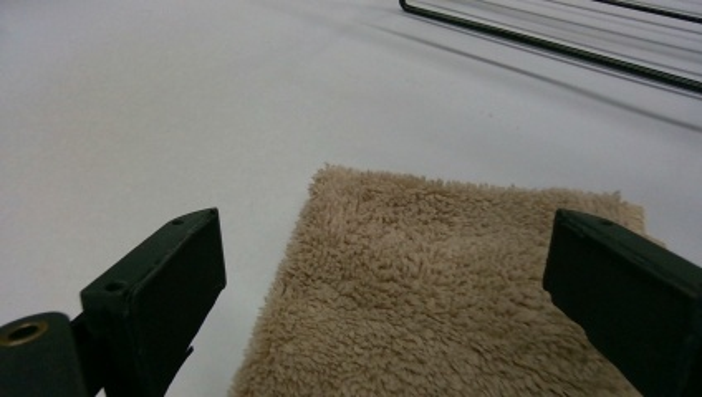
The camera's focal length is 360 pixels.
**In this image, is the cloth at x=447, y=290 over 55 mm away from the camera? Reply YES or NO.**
YES

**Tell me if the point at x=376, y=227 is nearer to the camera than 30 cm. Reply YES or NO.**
YES

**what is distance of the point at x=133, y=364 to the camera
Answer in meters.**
0.060 m

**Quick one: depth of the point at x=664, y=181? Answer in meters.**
0.151 m

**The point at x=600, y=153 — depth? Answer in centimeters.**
16.3 cm

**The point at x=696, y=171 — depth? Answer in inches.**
6.0 in

